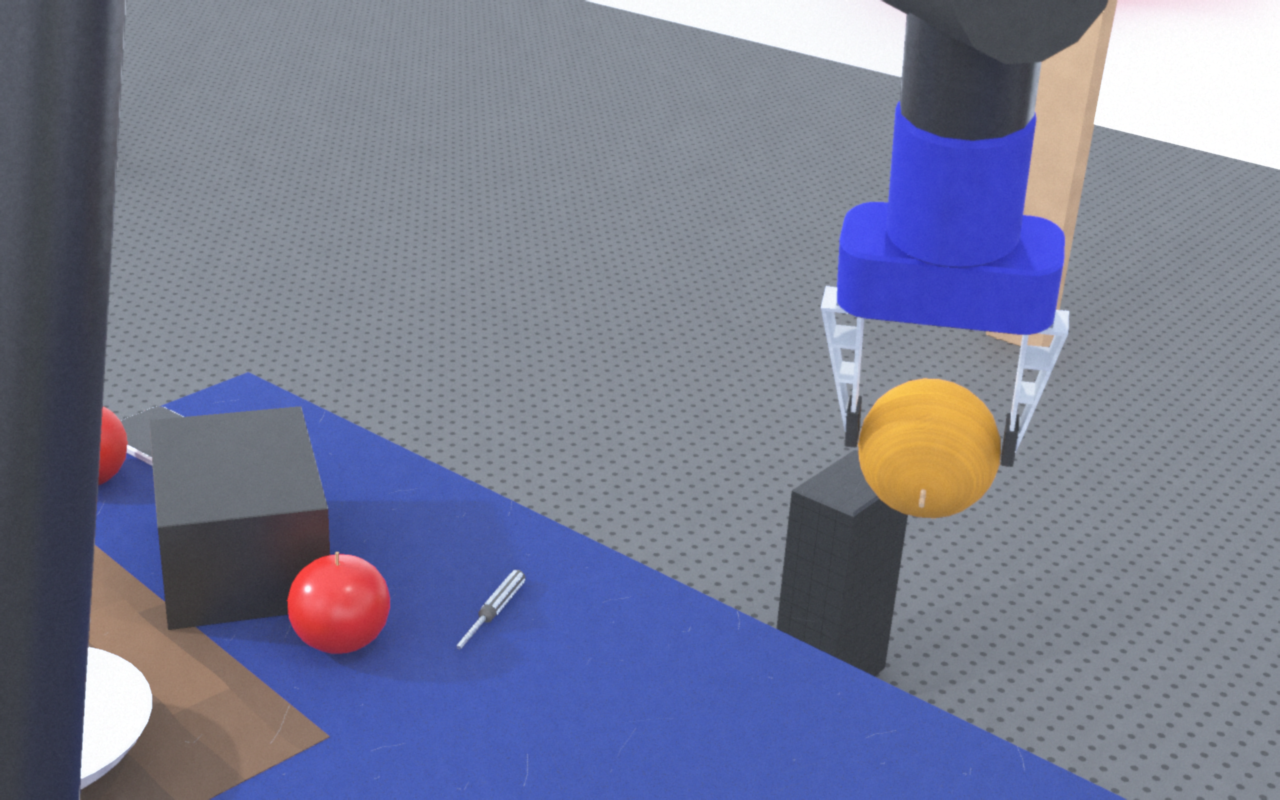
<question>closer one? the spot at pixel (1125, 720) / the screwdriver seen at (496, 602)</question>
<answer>The screwdriver seen at (496, 602)</answer>
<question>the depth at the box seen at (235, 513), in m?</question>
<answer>1.15 m</answer>
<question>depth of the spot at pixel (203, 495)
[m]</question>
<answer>1.17 m</answer>
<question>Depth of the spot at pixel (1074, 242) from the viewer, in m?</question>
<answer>4.19 m</answer>
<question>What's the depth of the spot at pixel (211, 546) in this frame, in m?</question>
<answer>1.15 m</answer>
